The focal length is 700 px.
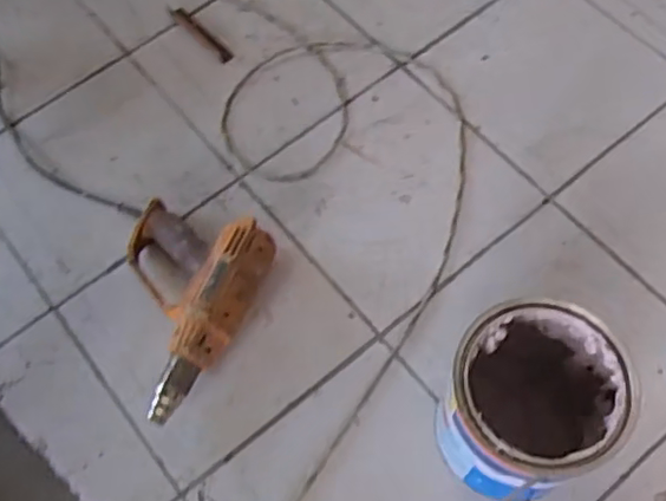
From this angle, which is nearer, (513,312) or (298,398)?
(513,312)

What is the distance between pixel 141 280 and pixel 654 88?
2.591ft

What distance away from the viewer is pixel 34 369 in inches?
35.86

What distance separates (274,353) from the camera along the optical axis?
87.9 cm

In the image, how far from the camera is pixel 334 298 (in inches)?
35.99

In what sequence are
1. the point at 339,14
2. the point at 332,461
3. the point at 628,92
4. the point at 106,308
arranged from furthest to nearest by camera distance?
1. the point at 339,14
2. the point at 628,92
3. the point at 106,308
4. the point at 332,461

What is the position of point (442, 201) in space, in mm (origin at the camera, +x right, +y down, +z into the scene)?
(151, -68, 974)

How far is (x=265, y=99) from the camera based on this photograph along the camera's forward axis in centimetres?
107.4

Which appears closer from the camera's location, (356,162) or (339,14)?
(356,162)

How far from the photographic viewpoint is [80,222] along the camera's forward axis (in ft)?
3.272

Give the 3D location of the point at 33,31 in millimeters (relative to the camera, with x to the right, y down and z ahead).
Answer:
(-504, -369, 1183)

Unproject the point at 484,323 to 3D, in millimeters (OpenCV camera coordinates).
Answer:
(146, 70, 676)

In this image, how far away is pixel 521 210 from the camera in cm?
95.6

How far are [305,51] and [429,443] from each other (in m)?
0.633

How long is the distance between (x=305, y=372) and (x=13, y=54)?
0.746 metres

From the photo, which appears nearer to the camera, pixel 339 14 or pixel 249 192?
pixel 249 192

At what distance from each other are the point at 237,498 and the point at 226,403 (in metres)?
0.115

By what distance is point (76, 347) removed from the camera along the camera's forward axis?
91.9 cm

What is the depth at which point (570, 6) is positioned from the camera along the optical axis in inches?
44.36

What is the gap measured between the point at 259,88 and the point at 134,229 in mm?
298

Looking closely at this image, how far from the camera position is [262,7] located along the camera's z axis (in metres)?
1.159

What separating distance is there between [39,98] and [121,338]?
1.468ft

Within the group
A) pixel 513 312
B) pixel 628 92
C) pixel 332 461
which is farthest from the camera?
pixel 628 92
